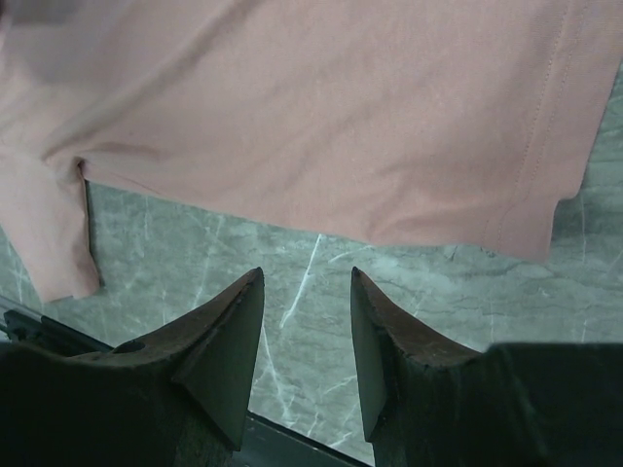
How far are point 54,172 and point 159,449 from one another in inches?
15.78

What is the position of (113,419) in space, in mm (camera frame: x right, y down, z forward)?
(-27, 25, 51)

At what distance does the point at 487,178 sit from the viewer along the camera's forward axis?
19.1cm

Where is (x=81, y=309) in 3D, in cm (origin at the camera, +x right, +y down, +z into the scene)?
(-27.7, 9.1, 44.0)

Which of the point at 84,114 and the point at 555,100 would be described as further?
the point at 84,114

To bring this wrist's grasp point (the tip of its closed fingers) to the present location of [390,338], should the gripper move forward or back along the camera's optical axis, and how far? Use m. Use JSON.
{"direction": "back", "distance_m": 0.068}

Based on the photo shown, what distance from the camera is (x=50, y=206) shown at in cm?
39.8

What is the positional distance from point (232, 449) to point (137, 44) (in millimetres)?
277

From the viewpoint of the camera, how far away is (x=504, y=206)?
0.628 feet

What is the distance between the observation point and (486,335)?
0.714ft

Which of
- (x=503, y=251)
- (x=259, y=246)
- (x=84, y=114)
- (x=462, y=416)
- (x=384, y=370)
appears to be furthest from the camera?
(x=84, y=114)

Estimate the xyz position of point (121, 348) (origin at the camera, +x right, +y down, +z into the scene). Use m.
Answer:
(-0.040, 0.024, 0.077)

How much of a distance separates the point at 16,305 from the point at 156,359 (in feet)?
2.021

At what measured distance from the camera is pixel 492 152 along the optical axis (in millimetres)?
186

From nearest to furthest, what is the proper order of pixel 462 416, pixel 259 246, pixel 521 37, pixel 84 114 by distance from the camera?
1. pixel 462 416
2. pixel 521 37
3. pixel 259 246
4. pixel 84 114

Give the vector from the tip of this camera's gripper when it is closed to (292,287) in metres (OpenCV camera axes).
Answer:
(-0.014, 0.022, 0.126)

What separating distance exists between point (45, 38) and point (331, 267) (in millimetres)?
306

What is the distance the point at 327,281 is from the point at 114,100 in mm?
221

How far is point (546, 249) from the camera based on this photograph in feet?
0.618

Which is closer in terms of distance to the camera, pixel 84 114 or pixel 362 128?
pixel 362 128

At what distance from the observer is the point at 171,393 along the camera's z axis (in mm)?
62

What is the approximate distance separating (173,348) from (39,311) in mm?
551

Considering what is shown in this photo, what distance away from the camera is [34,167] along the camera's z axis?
38.7cm

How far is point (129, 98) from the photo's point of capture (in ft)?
0.955

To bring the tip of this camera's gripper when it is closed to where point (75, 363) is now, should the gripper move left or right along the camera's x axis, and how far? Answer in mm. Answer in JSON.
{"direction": "left", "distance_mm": 22}

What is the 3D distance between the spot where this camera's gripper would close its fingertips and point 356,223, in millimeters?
92

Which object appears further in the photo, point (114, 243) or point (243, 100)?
point (114, 243)
